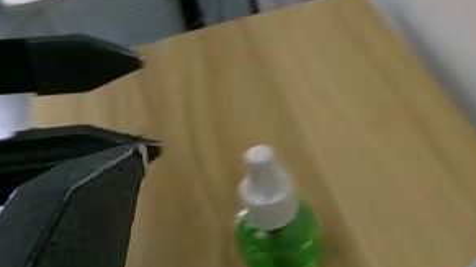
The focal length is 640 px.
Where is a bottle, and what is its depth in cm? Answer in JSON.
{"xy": [277, 226], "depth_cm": 32.0}
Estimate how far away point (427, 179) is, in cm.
37.5
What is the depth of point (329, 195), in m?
0.375
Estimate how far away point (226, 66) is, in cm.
50.1
